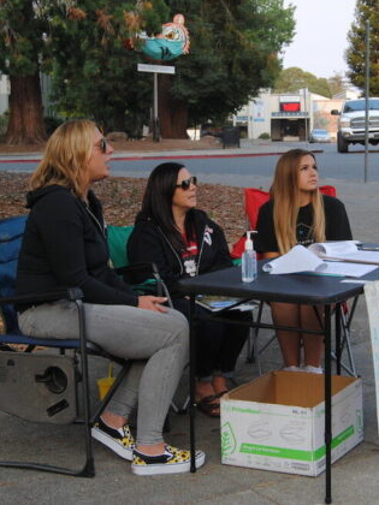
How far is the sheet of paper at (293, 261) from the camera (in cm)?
407.0
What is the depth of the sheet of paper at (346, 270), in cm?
410.2
